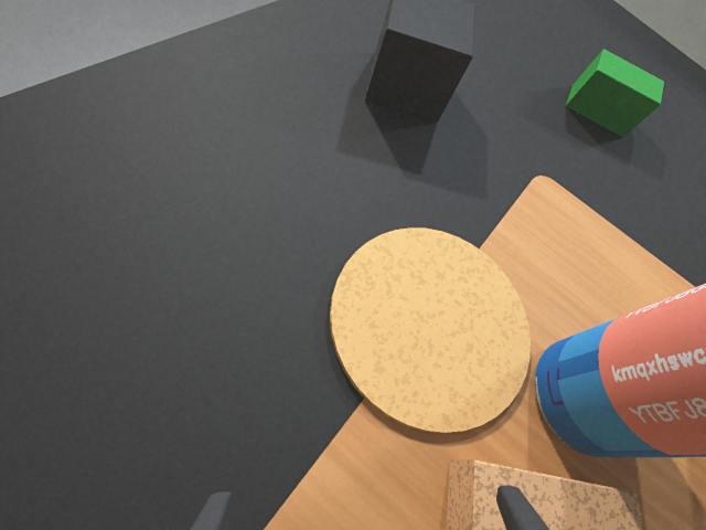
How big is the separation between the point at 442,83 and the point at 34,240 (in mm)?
214

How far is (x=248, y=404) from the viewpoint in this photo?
163 mm

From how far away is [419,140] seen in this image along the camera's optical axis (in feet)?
0.803

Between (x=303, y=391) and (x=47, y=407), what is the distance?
9.3 centimetres

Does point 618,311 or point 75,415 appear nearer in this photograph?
point 75,415

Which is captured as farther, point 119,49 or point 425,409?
point 119,49

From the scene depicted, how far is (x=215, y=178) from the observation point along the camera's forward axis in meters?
0.204

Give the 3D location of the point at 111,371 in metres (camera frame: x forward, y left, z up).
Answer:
(0.158, 0.093, -0.041)

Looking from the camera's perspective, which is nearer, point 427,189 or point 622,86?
point 427,189

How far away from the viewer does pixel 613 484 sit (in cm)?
18.0

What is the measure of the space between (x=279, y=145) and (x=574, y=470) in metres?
0.211

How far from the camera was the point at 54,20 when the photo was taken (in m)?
1.086

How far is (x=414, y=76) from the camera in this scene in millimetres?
228

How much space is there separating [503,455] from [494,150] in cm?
17.4

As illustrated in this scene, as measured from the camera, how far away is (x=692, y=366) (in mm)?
119

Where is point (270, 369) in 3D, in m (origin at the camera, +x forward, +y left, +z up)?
(0.171, 0.034, -0.044)

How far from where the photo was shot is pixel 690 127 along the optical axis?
1.020ft
